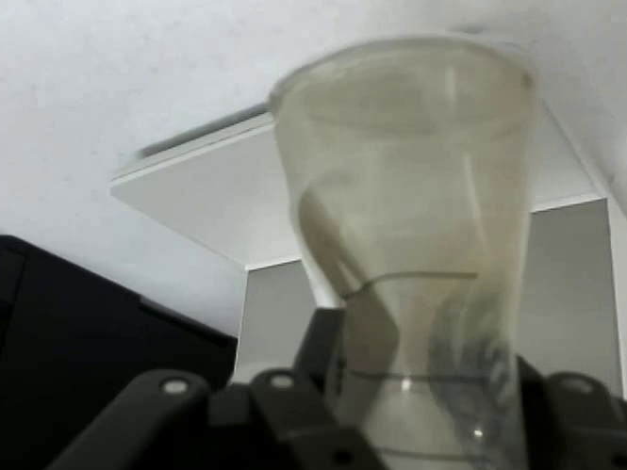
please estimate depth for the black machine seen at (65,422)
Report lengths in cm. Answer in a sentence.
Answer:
The black machine seen at (65,422) has a depth from the camera of 41.8 centimetres.
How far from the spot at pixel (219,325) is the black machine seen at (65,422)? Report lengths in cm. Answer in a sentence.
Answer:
The estimated distance from the spot at pixel (219,325) to the black machine seen at (65,422) is 15.3 centimetres.
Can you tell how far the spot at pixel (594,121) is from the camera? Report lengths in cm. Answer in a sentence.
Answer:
Along the camera's viewing axis, the spot at pixel (594,121) is 26.9 centimetres out.
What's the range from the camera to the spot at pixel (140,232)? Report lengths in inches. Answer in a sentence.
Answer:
From where the picture was taken, the spot at pixel (140,232) is about 15.5 inches away.
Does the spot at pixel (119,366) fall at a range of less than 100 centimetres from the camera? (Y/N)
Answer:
Y
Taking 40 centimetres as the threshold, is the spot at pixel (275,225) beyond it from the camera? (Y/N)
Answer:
N
